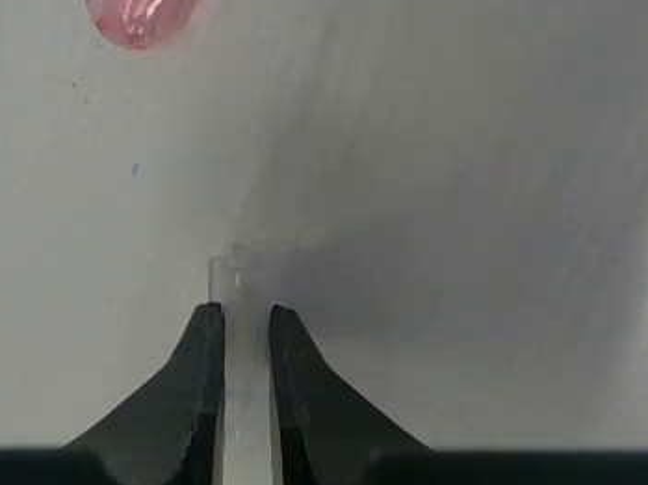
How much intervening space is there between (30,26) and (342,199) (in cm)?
8.2

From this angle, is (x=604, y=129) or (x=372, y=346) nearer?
(x=604, y=129)

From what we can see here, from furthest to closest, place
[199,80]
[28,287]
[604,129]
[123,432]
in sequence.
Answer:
1. [28,287]
2. [199,80]
3. [604,129]
4. [123,432]

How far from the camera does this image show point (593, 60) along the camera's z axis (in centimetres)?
12.7

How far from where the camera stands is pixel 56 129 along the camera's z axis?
0.161m

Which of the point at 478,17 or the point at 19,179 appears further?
the point at 19,179

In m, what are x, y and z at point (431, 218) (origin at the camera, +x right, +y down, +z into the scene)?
(0.020, -0.005, 0.140)

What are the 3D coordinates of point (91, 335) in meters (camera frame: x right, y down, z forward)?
(-0.055, 0.022, 0.169)

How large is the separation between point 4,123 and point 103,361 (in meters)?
0.061

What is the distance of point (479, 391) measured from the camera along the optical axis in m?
0.143

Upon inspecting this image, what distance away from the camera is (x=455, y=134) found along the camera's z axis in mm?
135

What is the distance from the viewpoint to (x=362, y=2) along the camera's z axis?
5.34 inches

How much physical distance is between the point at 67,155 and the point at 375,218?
72mm

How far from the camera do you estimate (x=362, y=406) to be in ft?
0.309

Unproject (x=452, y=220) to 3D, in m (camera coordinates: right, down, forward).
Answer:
(0.024, -0.004, 0.139)

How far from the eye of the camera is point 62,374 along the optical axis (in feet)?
0.569

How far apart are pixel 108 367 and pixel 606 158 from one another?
115 mm

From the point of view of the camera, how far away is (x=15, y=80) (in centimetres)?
16.2

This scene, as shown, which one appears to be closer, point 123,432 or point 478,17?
point 123,432

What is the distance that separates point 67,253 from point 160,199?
1.15 inches

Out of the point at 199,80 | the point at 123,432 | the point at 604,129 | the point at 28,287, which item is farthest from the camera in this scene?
the point at 28,287

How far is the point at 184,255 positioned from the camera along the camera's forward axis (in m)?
0.157
